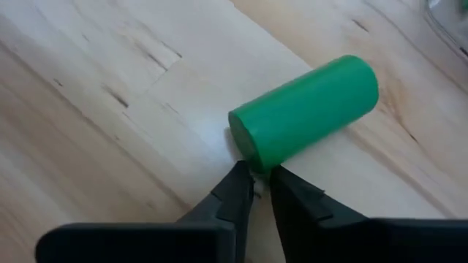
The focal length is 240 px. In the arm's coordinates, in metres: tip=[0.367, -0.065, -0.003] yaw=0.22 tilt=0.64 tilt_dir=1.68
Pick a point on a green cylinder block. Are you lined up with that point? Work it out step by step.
Green cylinder block: at (307, 109)
Where the gripper would land if it went straight down: (262, 173)
Gap right in the image ~ 0.014 m
Gap up in the image ~ 0.021 m
Image right, in the arm's axes = (cos(yaw), sin(yaw)) = (cos(0.22), sin(0.22)) = (0.976, 0.218)
Image up, in the arm's axes = (-sin(yaw), cos(yaw)) = (-0.218, 0.976)
Move = gap right * image right + gap up * image up = 0.014 * (0.976, 0.218) + 0.021 * (-0.218, 0.976) = (0.009, 0.024) m
Goal = tip + move = (0.367, -0.065) + (0.009, 0.024) = (0.376, -0.041) m
Distance to move = sqrt(0.009**2 + 0.024**2) = 0.026 m
Lined up (within 0.02 m)? 0.026 >= 0.02, so no
